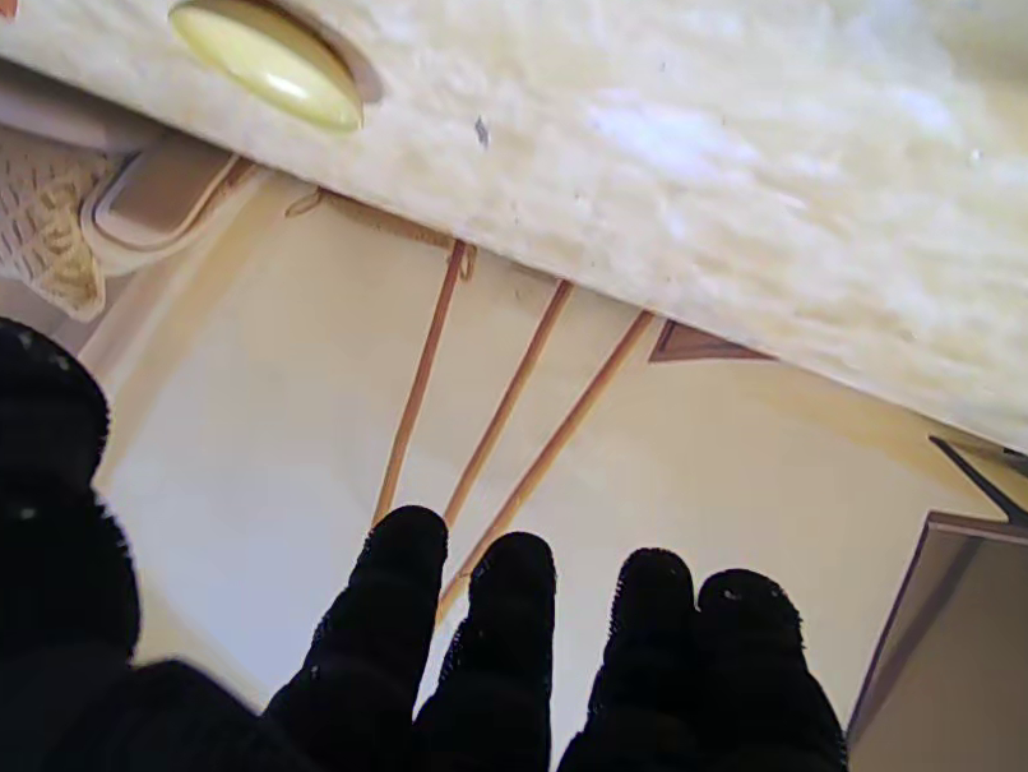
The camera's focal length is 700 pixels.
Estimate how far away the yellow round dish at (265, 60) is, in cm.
30.9
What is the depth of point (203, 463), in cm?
61.5
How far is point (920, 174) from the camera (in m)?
0.211
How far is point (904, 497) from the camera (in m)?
0.477
